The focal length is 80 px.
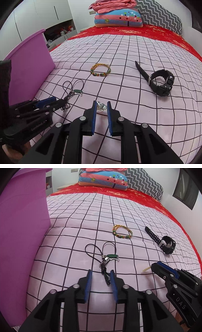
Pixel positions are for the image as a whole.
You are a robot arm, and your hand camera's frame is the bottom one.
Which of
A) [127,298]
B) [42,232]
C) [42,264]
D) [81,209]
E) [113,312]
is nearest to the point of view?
[127,298]

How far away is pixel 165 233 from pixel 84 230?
1.238 ft

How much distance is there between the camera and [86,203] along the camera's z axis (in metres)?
0.305

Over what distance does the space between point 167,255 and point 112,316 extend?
260 millimetres

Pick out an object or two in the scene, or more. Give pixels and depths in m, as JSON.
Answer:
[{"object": "pink checked bedspread", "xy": [70, 231], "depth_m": 0.189}, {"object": "green pendant", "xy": [111, 255], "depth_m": 0.166}]

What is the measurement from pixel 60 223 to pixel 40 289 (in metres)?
0.191

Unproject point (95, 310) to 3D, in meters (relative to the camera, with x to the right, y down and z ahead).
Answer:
(-0.009, 0.098, 0.102)

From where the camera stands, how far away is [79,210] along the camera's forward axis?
25.9 centimetres

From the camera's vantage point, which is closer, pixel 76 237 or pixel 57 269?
pixel 57 269

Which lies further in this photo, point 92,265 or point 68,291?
point 92,265

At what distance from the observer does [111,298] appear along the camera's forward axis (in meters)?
0.118

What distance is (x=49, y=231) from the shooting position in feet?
0.593

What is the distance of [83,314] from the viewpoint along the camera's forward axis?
9.5 centimetres

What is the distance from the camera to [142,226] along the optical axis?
0.851 feet

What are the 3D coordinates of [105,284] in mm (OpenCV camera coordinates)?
(8, 57, 131)

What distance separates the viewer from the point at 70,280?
123mm

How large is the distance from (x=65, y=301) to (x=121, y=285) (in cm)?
6.3

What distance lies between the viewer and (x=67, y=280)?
0.122m
